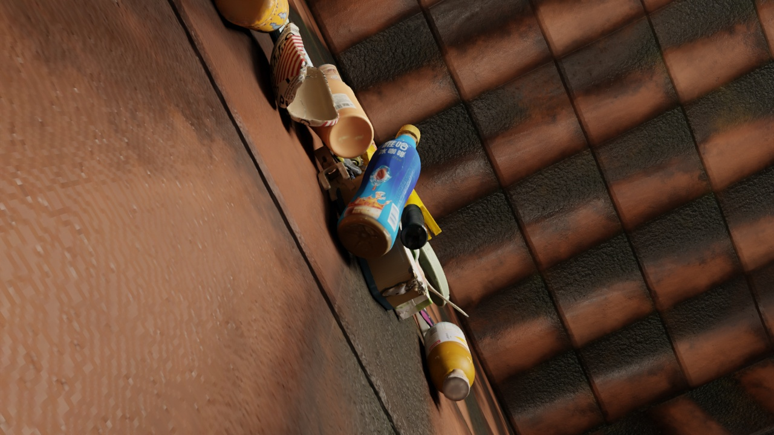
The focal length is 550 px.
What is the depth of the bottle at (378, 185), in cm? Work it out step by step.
Edge pixels: (418, 129), (352, 254)
True span ≈ 17.1 cm
Span in the image = √((418 - 352)² + (254 - 129)²) = 141 px
Depth = focal length · true span / span in the image = 550 · 17.1 / 141 = 66.7 cm
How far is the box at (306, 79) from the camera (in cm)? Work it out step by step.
Edge pixels: (286, 23), (323, 126)
True span ≈ 13.0 cm
Span in the image = √((323 - 286)² + (126 - 23)²) = 109 px
Depth = focal length · true span / span in the image = 550 · 13.0 / 109 = 65.6 cm
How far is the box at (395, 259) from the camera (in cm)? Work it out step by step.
Edge pixels: (339, 184), (415, 312)
True span ≈ 19.3 cm
Span in the image = √((415 - 339)² + (312 - 184)²) = 149 px
Depth = focal length · true span / span in the image = 550 · 19.3 / 149 = 71.2 cm
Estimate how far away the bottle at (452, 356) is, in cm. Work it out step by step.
Edge pixels: (439, 322), (459, 401)
True span ≈ 12.2 cm
Span in the image = √((459 - 439)² + (401 - 322)²) = 81 px
Depth = focal length · true span / span in the image = 550 · 12.2 / 81 = 82.8 cm
